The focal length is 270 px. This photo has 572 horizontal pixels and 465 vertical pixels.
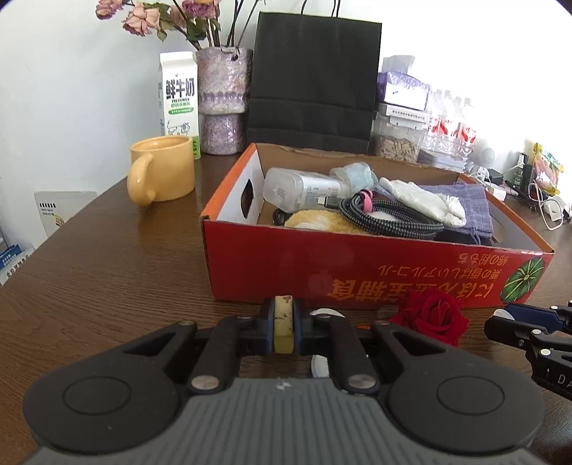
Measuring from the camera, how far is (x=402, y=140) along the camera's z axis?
0.50m

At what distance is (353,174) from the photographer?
0.32 m

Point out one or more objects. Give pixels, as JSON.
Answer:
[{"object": "yellow block", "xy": [283, 322]}]

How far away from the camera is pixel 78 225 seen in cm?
27.7

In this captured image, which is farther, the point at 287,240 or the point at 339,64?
the point at 339,64

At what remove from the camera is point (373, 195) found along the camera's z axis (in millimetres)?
254

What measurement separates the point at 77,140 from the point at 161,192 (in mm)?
652

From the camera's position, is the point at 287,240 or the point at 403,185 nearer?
the point at 287,240

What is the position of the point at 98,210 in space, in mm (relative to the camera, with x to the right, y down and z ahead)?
(-267, -41, 316)

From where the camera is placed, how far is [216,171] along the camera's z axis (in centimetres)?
46.0

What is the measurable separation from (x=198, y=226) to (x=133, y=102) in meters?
0.56

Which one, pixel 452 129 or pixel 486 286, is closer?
pixel 486 286

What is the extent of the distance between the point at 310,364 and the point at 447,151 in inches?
25.09

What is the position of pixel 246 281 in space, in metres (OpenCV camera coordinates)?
(-0.026, 0.030, 0.184)

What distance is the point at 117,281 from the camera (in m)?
0.20

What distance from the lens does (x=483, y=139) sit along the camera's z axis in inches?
21.35

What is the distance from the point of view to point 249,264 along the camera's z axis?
17.4 cm

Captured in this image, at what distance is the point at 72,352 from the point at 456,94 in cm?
84.9
